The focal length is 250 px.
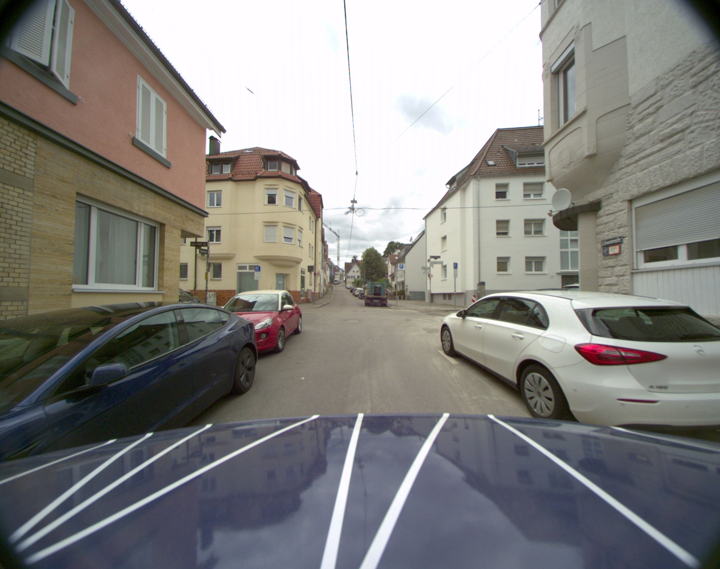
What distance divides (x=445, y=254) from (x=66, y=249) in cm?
2350

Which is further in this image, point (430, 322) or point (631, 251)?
point (430, 322)

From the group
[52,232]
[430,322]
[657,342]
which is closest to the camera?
[657,342]

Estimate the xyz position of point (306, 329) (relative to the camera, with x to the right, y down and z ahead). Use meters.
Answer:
(-2.13, 1.64, 9.81)

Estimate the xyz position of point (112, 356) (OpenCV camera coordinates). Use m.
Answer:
(-3.27, 0.90, 3.32)

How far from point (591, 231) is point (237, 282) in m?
21.8

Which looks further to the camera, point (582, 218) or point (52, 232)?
point (582, 218)

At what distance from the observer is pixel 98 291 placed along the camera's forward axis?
18.7 feet

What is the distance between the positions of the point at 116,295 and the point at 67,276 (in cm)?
123

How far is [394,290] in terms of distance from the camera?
4251cm

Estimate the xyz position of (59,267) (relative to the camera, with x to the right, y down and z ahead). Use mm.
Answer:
(-5721, -371, 4782)

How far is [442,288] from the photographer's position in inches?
964

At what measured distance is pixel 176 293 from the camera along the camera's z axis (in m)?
7.77

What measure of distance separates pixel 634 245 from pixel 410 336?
5844mm

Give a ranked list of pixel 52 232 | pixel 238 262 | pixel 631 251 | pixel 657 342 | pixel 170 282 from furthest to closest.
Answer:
pixel 238 262 → pixel 170 282 → pixel 631 251 → pixel 52 232 → pixel 657 342

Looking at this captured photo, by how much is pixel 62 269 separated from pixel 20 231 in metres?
0.84

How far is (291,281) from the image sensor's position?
22.1 metres

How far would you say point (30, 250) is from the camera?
4361 mm

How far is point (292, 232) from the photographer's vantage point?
21153 millimetres

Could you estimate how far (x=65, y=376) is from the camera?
1709mm

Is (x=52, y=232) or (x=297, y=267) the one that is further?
(x=297, y=267)

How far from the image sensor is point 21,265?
4254 mm

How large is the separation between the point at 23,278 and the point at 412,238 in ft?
143
